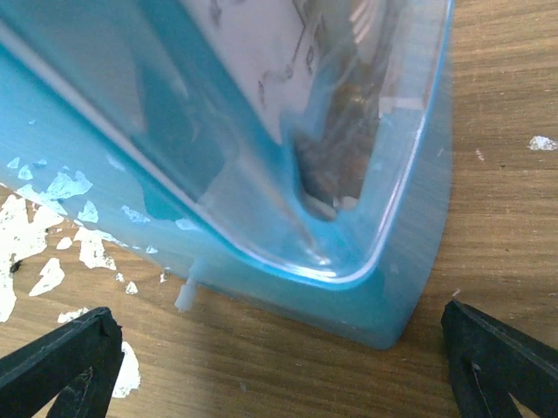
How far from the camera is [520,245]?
0.329ft

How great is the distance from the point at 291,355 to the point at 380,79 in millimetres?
103

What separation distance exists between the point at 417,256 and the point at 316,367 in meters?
0.05

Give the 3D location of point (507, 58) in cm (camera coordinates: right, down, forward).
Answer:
(8.2, -5.5, 12.2)

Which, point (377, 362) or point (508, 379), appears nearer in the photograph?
point (508, 379)

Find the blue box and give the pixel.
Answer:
[375,296]

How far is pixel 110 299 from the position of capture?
134 mm

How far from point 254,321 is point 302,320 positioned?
17mm

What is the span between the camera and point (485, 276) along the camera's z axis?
0.10 meters

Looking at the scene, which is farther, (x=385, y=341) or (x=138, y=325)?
(x=138, y=325)

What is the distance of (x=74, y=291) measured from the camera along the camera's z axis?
0.14 m

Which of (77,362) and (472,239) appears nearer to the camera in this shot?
(77,362)

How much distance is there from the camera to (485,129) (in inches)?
4.54

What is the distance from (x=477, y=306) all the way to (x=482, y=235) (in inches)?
0.85

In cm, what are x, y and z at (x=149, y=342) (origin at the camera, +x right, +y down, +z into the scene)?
(-4.7, 4.8, 12.3)

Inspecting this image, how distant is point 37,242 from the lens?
155 mm

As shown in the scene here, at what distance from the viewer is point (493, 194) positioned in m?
0.11

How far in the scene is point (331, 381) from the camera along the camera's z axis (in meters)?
0.10
